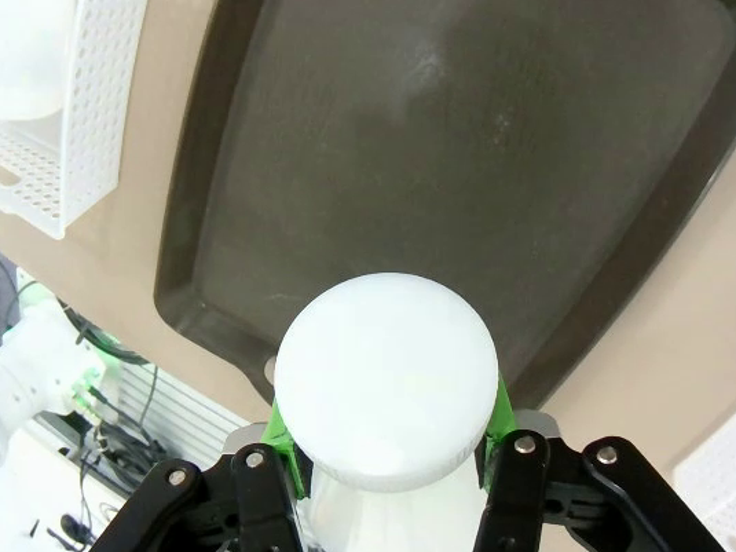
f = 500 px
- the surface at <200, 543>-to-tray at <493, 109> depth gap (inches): 6.1
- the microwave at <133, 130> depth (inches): Not in the image.
